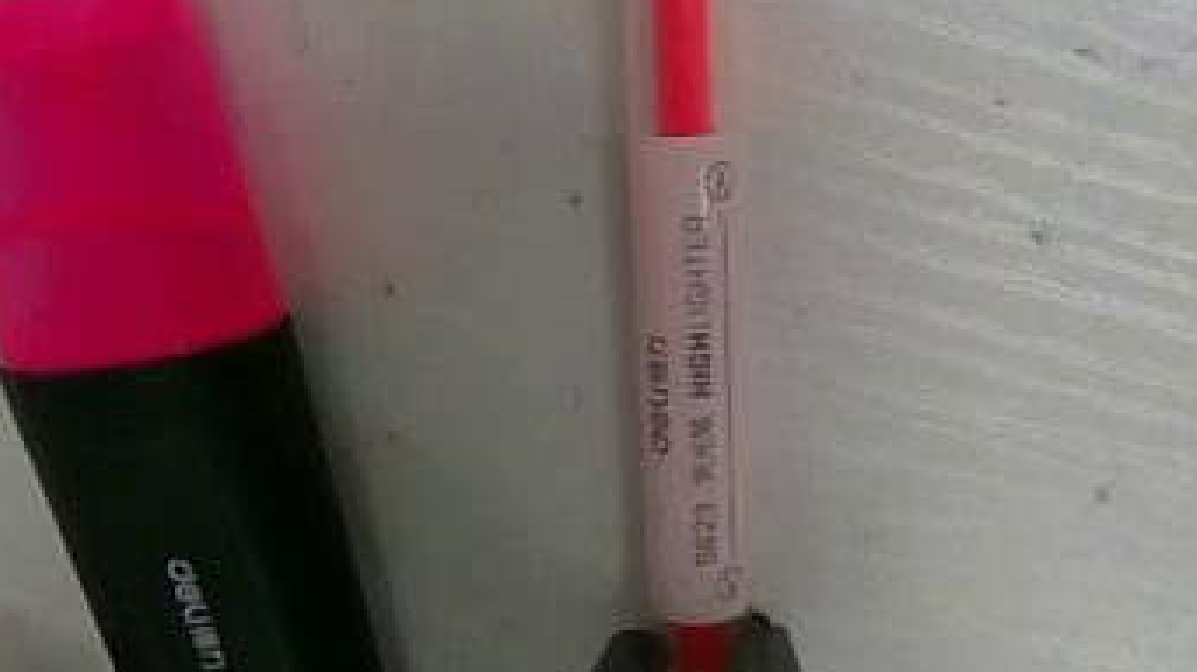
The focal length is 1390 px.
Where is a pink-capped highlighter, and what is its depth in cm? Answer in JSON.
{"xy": [64, 99], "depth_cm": 11.5}
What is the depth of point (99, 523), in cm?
13.1
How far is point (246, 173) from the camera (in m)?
0.132
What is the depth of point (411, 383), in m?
0.140
